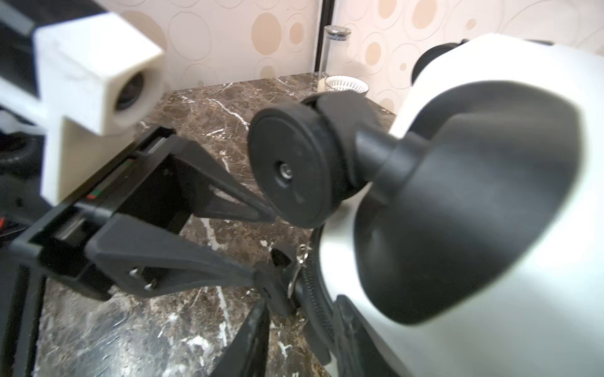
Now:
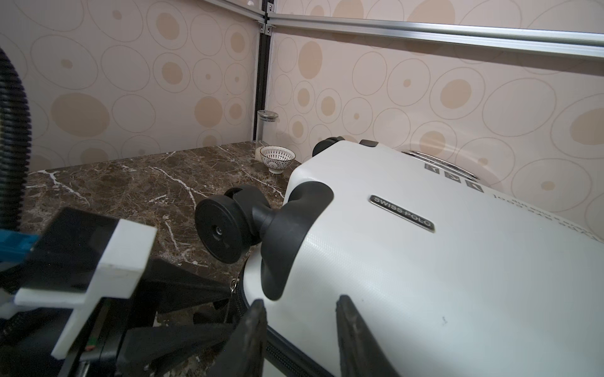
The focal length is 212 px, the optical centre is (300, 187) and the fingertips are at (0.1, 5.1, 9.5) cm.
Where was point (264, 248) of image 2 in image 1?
[393, 220]
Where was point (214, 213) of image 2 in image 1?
[280, 137]
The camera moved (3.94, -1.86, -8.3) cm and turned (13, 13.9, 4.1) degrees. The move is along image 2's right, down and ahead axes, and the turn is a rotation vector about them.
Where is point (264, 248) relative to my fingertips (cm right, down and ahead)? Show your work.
Same point in image 1: (393, 220)
Lens distortion: small
Corrected for the turn = (393, 220) rotated by (-13, -13.9, -4.1) degrees = (344, 263)
Disparity in x = 344 - 264 = 80 px
Pixels from centre = 344 - 300 = 44 px
Depth = (focal length * move right - pixels from centre * move ahead) / disparity = (212 * 3.94 - 44 * (-8.3)) / 80 = (835.28 - (-365.2)) / 80 = 1200.48 / 80 = 15.0 cm
Right of the camera: about -2.6 cm
Down from the camera: about 4.1 cm
Offset = (right, down, depth) - fingertips = (-2.6, 4.1, 15.0) - (0.1, 5.1, 9.5) = (-2.7, -1.0, 5.5) cm
Between the fingers? no
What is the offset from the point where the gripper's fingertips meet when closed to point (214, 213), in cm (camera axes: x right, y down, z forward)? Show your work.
Same point in image 1: (280, 137)
Lens distortion: small, but non-square pixels can throw off triangulation
Estimated depth: about 17.2 cm
Right of the camera = (x - centre x) * depth / focal length = (214 - 300) * 17.2 / 212 = -7.0 cm
Down from the camera = (y - centre y) * depth / focal length = (213 - 187) * 17.2 / 212 = 2.1 cm
Offset = (right, down, depth) - fingertips = (-7.0, 2.1, 17.2) - (0.1, 5.1, 9.5) = (-7.1, -3.0, 7.7) cm
Between the fingers? no
